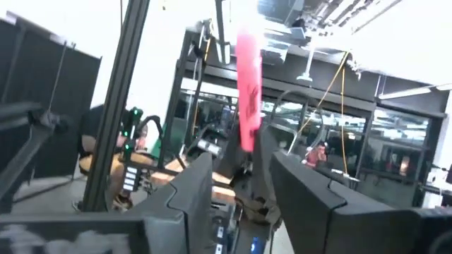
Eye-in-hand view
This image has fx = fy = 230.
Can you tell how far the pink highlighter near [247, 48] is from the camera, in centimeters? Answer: 15.2 centimeters
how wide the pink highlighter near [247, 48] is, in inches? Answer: 0.7 inches
